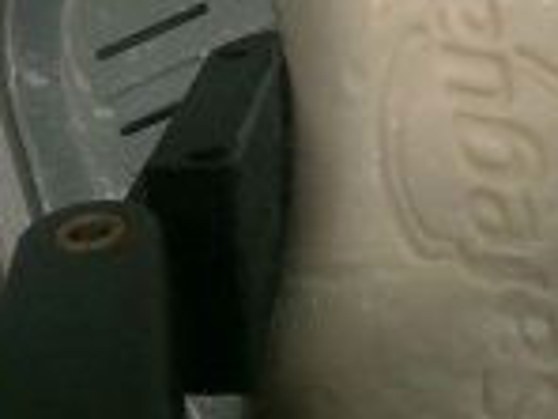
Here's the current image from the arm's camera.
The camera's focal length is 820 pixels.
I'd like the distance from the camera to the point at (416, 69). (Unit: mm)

81mm.

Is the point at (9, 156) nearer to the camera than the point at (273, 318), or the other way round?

The point at (273, 318).

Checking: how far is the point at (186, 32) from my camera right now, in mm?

162mm.

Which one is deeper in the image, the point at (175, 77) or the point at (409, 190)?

The point at (175, 77).

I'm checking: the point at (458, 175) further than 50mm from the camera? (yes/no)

Yes.

